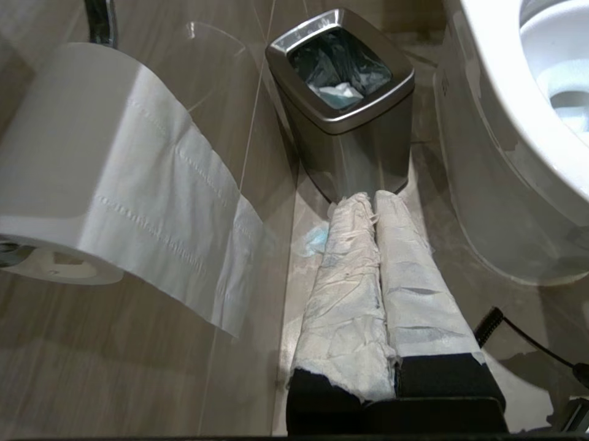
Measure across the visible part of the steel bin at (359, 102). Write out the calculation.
True span ≈ 21.6 cm
Opposite edges: (291, 126), (414, 83)
Span in the image = √((414 − 291)² + (126 − 83)²) = 130 px
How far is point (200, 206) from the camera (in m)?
0.246
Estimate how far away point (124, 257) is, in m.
0.183
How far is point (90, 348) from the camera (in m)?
0.284
